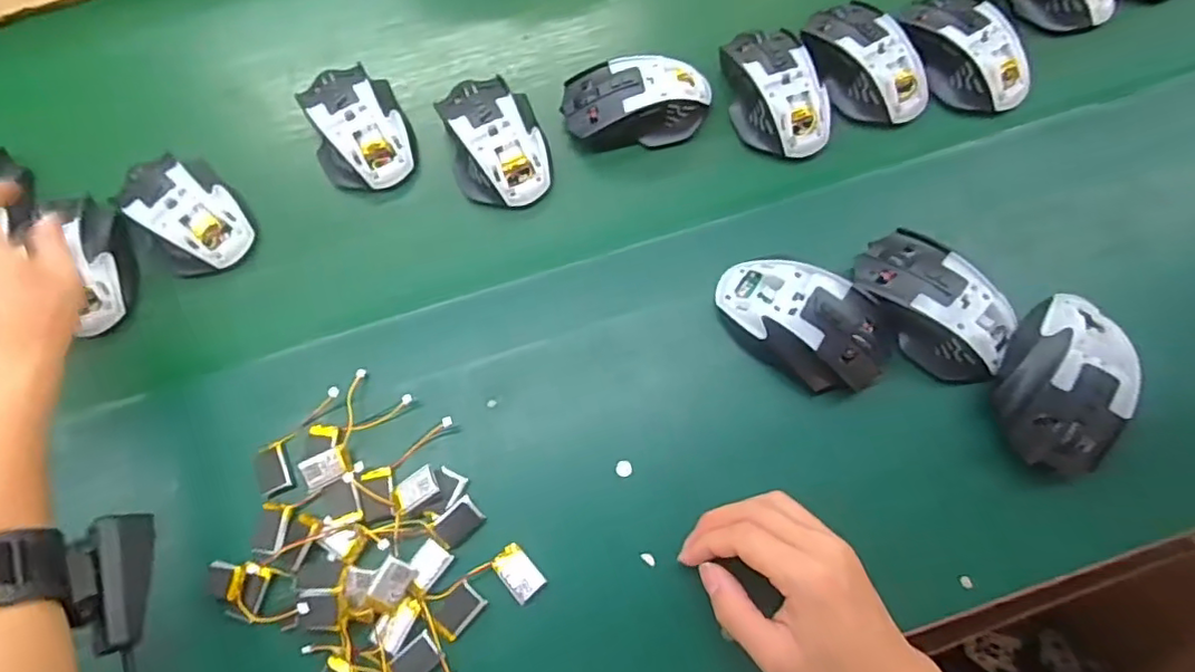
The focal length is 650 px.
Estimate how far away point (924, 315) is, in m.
0.416
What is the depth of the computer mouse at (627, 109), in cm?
50.5
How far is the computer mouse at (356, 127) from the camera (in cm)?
50.7
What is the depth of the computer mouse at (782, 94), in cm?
50.8
